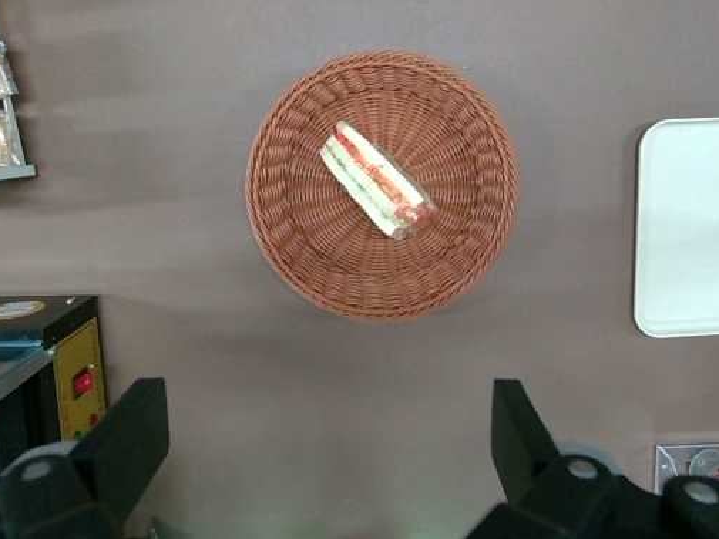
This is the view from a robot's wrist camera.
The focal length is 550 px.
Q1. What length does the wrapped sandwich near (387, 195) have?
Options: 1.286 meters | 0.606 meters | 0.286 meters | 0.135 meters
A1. 0.135 meters

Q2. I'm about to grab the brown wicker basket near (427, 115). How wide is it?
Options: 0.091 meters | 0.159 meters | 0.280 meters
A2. 0.280 meters

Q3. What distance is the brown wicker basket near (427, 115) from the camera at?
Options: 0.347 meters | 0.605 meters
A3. 0.605 meters

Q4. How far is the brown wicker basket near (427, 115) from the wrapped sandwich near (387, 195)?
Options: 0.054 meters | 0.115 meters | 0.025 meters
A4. 0.115 meters

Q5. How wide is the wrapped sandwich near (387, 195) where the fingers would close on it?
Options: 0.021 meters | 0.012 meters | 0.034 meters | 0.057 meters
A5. 0.057 meters

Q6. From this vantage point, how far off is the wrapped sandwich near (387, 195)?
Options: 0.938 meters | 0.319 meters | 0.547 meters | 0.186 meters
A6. 0.547 meters

